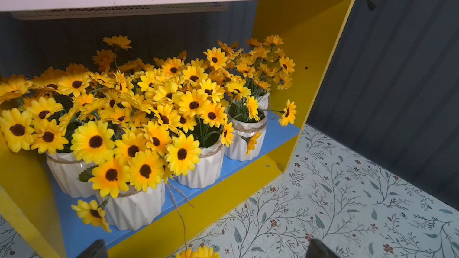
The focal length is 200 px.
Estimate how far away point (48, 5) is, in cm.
12.0
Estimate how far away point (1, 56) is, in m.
0.369
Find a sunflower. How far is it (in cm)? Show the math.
Pixel: (15, 128)
Edge pixels: (3, 132), (31, 127)
Apparent span = sqrt((31 - 3)^2 + (132 - 127)^2) = 28 px
Physical span ≈ 2.8 cm
Distance from the camera = focal length * physical span / apparent span = 200 * 2.8 / 28 = 20.0 cm
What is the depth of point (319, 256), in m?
0.084
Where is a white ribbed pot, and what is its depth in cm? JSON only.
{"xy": [66, 167], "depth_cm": 27.2}
